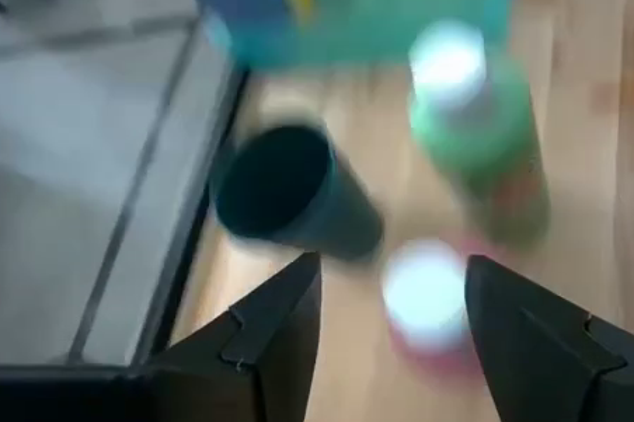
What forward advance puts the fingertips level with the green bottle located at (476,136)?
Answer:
7.7 cm
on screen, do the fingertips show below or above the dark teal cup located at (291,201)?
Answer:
below
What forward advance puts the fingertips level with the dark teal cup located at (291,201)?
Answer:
20.1 cm
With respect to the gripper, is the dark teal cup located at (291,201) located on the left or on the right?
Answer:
left
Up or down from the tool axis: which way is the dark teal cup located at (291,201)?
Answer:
down
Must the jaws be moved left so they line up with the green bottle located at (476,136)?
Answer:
nope
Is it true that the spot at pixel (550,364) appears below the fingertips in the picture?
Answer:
yep
